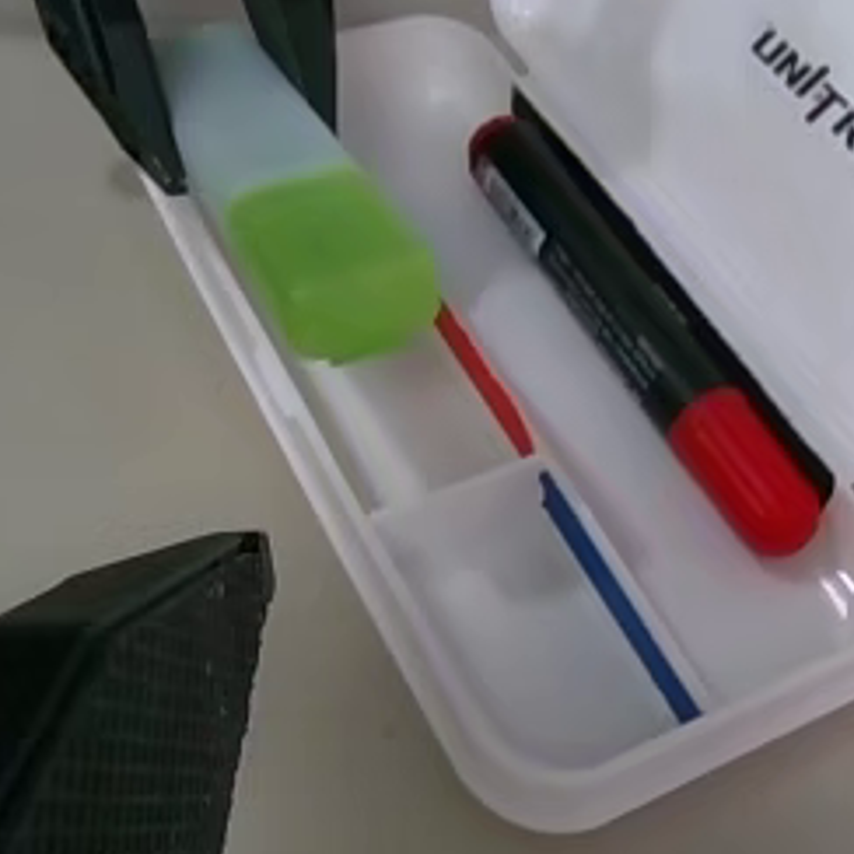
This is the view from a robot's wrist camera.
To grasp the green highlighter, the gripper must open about 3 cm.
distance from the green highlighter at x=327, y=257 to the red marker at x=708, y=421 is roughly 8 cm
